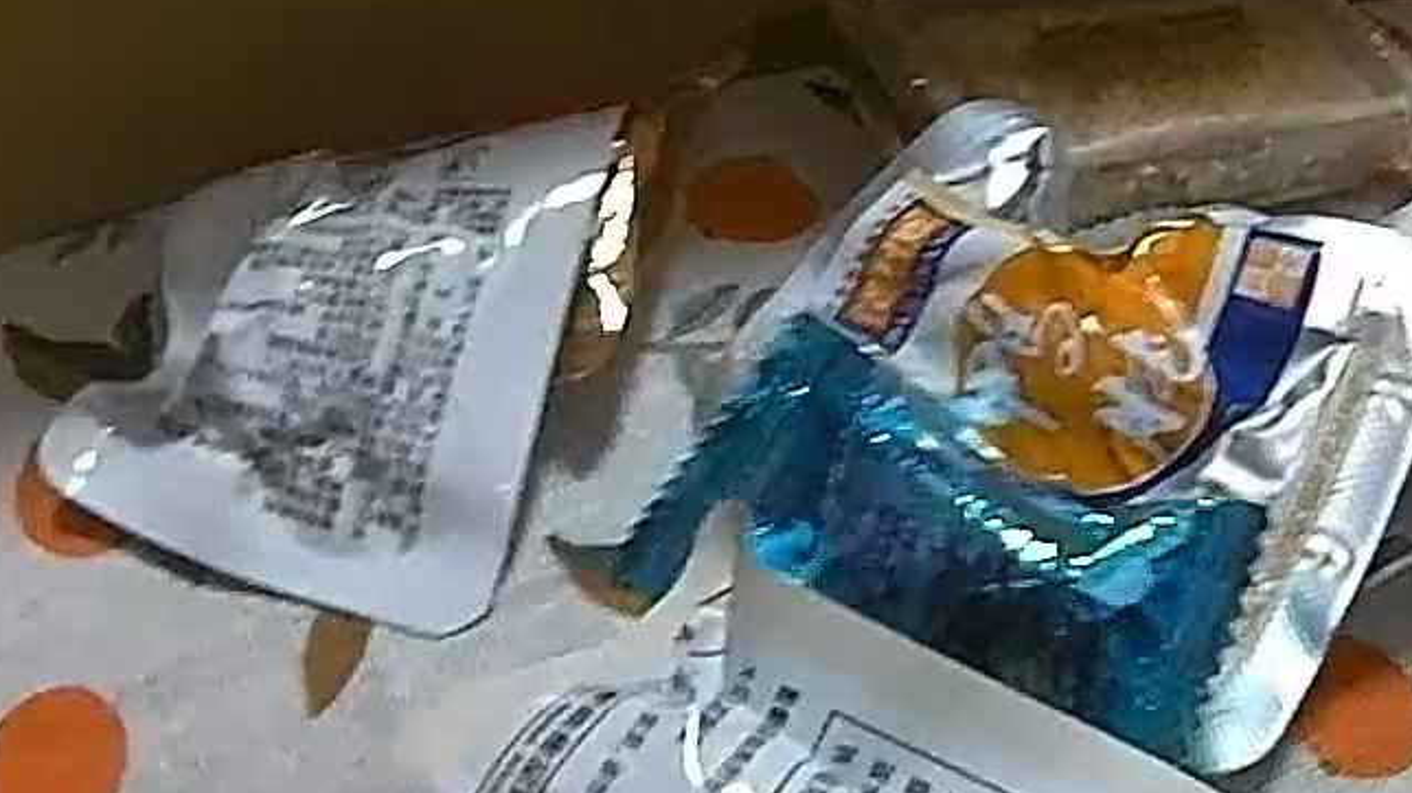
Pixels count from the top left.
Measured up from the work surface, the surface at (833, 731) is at 2.0 cm.
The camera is 12.9 cm above the work surface.
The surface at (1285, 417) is 2.2 cm above the work surface.
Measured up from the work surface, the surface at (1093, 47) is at 2.0 cm.
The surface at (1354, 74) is 2.0 cm above the work surface.
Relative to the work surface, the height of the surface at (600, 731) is 1.9 cm.
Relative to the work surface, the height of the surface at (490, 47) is 1.6 cm.
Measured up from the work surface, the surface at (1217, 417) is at 2.1 cm.
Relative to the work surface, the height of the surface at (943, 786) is 2.0 cm.
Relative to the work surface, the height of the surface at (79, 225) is 0.0 cm.
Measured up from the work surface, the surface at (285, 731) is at 0.0 cm.
